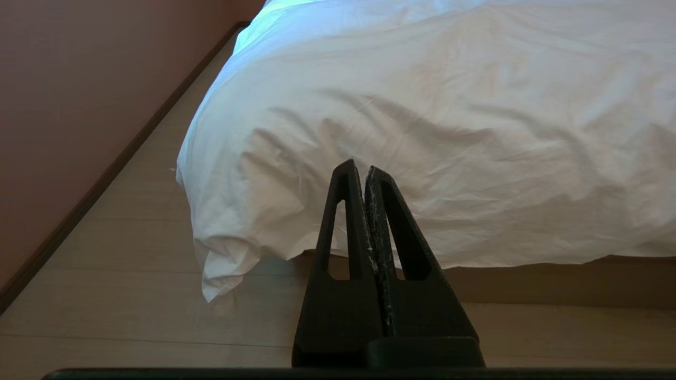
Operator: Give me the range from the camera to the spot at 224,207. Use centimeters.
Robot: 49.5 centimeters.
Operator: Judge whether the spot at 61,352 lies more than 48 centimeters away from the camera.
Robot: Yes.
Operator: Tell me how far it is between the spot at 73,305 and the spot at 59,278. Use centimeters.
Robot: 12.0 centimeters.
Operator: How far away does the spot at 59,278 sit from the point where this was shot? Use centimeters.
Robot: 97.3 centimeters.
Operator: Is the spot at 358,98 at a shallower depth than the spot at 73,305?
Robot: Yes.
